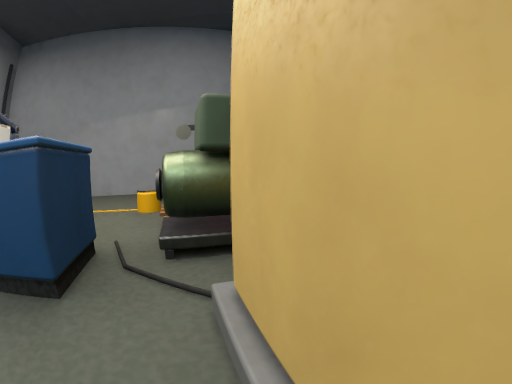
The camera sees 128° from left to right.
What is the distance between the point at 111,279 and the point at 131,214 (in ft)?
6.819

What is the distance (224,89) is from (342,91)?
6303 mm

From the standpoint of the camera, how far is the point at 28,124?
155.85 inches

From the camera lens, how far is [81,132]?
4.658m

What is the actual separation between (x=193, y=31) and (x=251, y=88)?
21.943ft

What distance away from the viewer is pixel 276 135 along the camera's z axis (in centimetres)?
44.0

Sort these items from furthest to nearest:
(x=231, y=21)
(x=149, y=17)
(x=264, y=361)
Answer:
(x=231, y=21) > (x=149, y=17) > (x=264, y=361)

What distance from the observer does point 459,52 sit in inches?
4.12

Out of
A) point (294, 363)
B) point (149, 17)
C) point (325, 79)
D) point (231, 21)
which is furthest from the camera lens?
point (231, 21)

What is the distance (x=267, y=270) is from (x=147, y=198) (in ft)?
9.959

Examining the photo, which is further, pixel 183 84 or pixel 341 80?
pixel 183 84

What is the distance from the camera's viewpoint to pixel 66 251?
3.163ft

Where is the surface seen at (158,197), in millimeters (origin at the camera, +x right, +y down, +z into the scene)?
(-765, 43, 1689)

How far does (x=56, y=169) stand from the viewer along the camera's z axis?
0.910 meters

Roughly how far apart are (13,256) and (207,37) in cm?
679.2

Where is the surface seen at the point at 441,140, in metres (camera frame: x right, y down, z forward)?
(0.151, -0.042, 0.140)

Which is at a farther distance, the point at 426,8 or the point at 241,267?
the point at 241,267

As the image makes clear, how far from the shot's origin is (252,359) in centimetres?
51.0

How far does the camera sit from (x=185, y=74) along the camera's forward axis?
544.3cm

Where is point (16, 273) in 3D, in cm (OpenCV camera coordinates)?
(-128.0, 43.6, 68.1)

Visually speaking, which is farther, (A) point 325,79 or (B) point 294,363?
(B) point 294,363

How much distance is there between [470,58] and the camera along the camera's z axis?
0.319 ft

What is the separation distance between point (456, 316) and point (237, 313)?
0.737m
